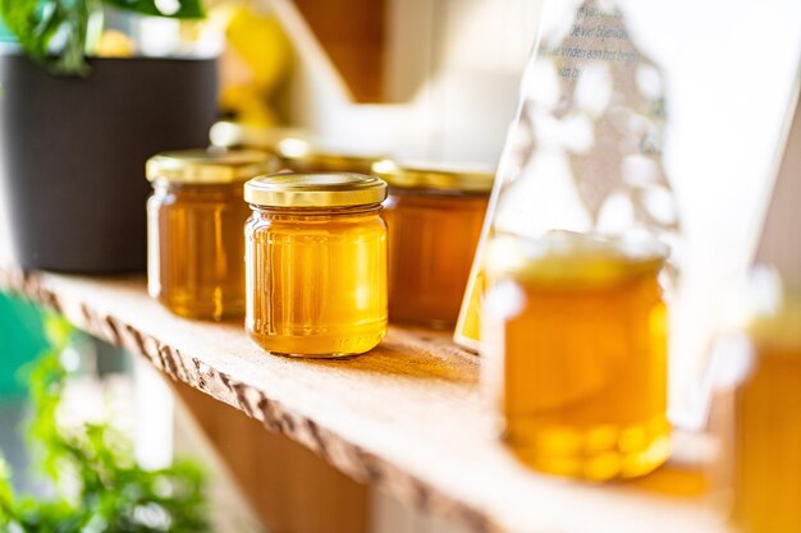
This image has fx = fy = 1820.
how big is the screw-top lid @ 315,189 lengthwise
Measure in centimeters. Answer in a sentence.
Answer:
I make the screw-top lid @ 315,189 about 6.5 cm.
how big is the jar neck @ 319,210 lengthwise
Measure in centimeters. Answer in a sentence.
Answer:
I make the jar neck @ 319,210 about 5.9 cm.
how big is the jar lid @ 573,258 lengthwise
Measure in centimeters. Answer in a sentence.
Answer:
I make the jar lid @ 573,258 about 6.8 cm.
Say which is nearer to the lens: the blurred jar in foreground @ 577,352 or the jar neck @ 319,210. Reply in plain English.
Answer:
The blurred jar in foreground, by the look of it.
How wide do my fingers need to spread to hold the blurred jar in foreground @ 577,352 (centimeters)? Tell me briefly.
Answer:
Somewhere near 7.0 cm.
Estimate the ribbed glass jar @ 316,263's real width, not how big it looks in the image. Measure in centimeters. Tell me briefly.
Answer:
6.4 cm, roughly.
